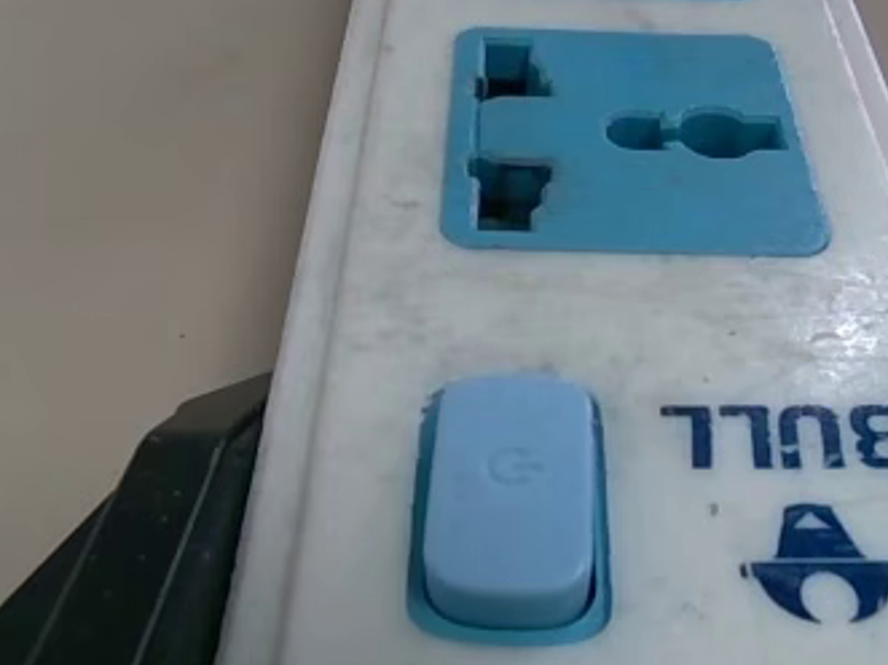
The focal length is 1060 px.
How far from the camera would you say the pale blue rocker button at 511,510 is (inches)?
2.7 inches
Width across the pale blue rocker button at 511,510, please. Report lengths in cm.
1.1 centimeters
